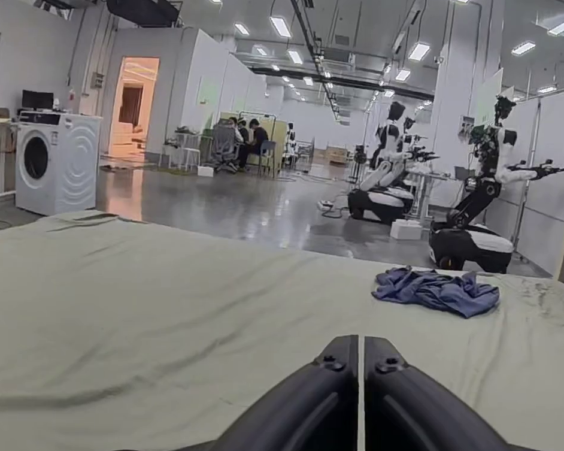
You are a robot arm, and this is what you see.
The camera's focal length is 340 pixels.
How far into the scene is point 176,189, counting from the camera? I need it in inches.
193.6 inches
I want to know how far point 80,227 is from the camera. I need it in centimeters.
106.2 centimeters
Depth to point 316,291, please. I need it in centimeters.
85.3 centimeters
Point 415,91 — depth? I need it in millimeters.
7054 millimeters
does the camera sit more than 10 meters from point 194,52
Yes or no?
no
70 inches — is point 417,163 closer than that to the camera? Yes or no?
no
